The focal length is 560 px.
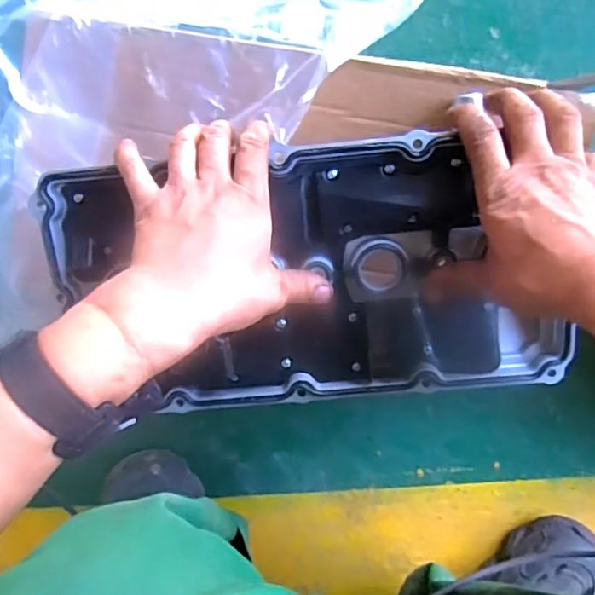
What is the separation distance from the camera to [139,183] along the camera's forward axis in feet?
1.144

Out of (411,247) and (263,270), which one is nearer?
(263,270)

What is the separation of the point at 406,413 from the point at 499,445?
9.7 centimetres

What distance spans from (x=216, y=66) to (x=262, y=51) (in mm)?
37

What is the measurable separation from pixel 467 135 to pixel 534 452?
0.355 m

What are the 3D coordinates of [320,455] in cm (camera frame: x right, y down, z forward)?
(2.4, 16.0, 56.9)

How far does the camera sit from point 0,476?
0.257 meters

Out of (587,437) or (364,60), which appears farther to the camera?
(587,437)

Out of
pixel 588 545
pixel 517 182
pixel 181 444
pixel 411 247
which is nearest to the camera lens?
pixel 517 182

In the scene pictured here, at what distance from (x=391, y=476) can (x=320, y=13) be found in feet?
1.395

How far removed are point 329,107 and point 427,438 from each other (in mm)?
328

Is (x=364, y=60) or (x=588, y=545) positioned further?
(x=588, y=545)

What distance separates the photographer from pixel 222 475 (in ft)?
1.939

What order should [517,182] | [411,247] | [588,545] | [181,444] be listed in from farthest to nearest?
[181,444], [588,545], [411,247], [517,182]

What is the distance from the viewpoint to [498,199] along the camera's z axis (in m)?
0.336

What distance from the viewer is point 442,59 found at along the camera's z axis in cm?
51.2

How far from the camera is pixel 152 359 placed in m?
0.288

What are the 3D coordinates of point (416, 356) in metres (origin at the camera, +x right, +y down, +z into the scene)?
(0.088, 0.044, 0.416)

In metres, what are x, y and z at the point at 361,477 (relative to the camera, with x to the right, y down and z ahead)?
(0.065, 0.181, 0.564)

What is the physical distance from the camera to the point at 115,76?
432mm

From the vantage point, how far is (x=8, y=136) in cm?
43.2

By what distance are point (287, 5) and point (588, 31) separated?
10.92 inches

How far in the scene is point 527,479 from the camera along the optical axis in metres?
0.554
